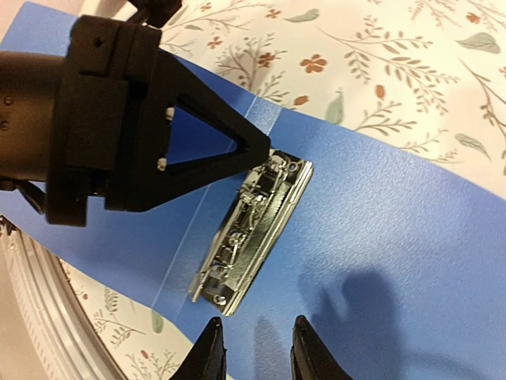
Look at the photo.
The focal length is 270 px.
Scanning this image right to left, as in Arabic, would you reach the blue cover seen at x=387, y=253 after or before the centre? before
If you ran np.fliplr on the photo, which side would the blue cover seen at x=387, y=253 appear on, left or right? left
